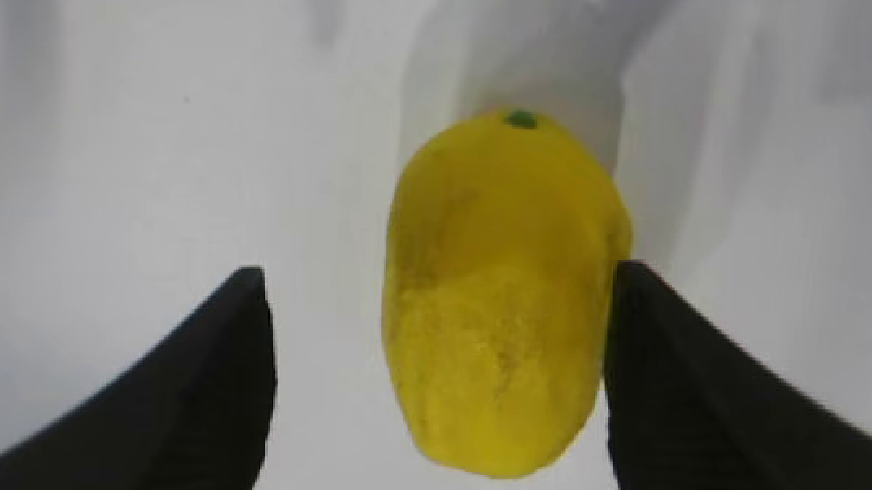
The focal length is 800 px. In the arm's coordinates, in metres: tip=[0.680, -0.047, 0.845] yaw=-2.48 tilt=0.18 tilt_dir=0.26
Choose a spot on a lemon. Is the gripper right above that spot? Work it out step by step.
Lemon: pixel (508, 231)
Spot straight below the gripper: (441, 291)
Gap right in the picture ≈ 0.010 m
Gap up in the picture ≈ 0.010 m
Picture right, in the arm's axes = (cos(yaw), sin(yaw)) = (cos(-2.48), sin(-2.48)) = (-0.789, -0.614)
Picture up, in the arm's axes = (-sin(yaw), cos(yaw)) = (0.614, -0.789)
Move = gap right × picture right + gap up × picture up = 0.010 × (-0.789, -0.614) + 0.010 × (0.614, -0.789) = (-0.002, -0.014) m
New position = tip + move = (0.680, -0.047) + (-0.002, -0.014) = (0.678, -0.061) m
Length of the move = √((-0.002)² + (-0.014)²) = 0.014 m
Lined up (within 0.02 m)? 0.014 < 0.02, so yes
